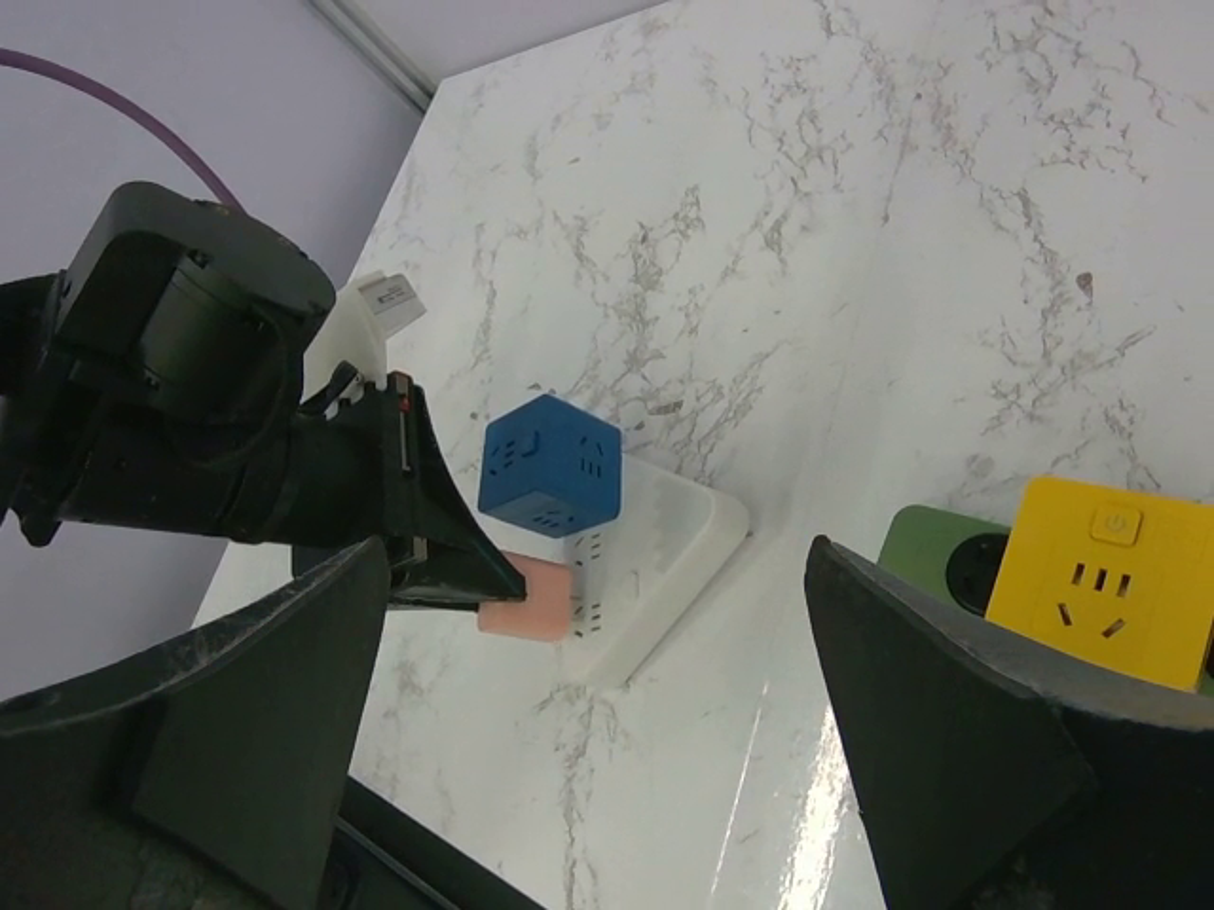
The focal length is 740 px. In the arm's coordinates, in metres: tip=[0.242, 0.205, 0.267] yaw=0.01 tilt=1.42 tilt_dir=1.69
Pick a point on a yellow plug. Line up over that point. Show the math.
Yellow plug: pixel (1106, 573)
Spot straight below the gripper: (917, 731)
Offset right in the image ≈ 0.087 m
Offset up in the image ≈ 0.028 m
Image right, in the arm's axes = (cos(yaw), sin(yaw)) = (cos(0.01), sin(0.01)) = (1.000, 0.010)
Image up, in the arm's axes = (-sin(yaw), cos(yaw)) = (-0.010, 1.000)
Move = offset right * image right + offset up * image up = 0.087 * (1.000, 0.010) + 0.028 * (-0.010, 1.000) = (0.087, 0.029) m
Goal = tip + move = (0.242, 0.205) + (0.087, 0.029) = (0.329, 0.234) m
Distance to move = sqrt(0.087^2 + 0.029^2) = 0.092 m
Already lined up (within 0.02 m)? 0.092 >= 0.02, so no
